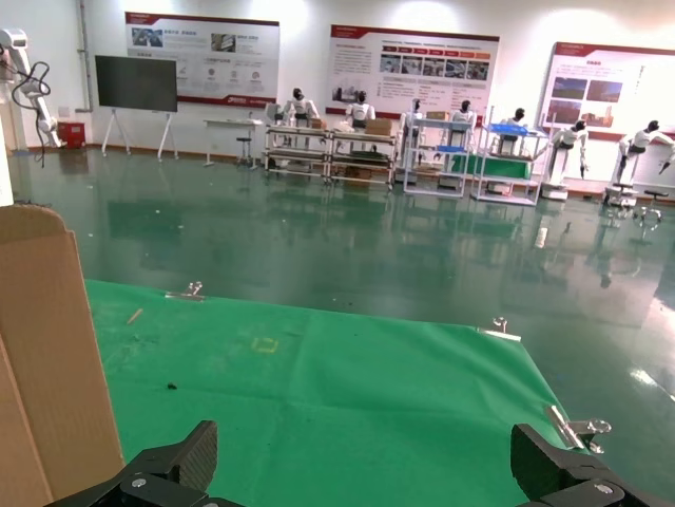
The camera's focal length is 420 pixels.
Q: Depth to the spot at pixel x=234, y=44, please. In meters, please. Just the number.
A: 4.76
Q: What's the range from the camera to the spot at pixel x=567, y=119 (meters)? Just the number.
A: 4.52
Q: Which one's nearer, the spot at pixel x=535, y=401 or the spot at pixel x=617, y=381?
A: spot at pixel x=535, y=401
Q: Tell me how far into the scene the spot at pixel x=427, y=51 sits, measured from the camera. In meters, please. Just the number.
A: 4.56
Q: How far away does the spot at pixel x=270, y=66 sit from the point where this was shot (meters)? Just the number.
A: 4.80
Q: Is the spot at pixel x=234, y=30 less than 10 m from the camera?
A: Yes
Q: Find the distance between the spot at pixel x=234, y=44 and the spot at pixel x=427, y=51. In meters, please. Just the number.
A: 2.21
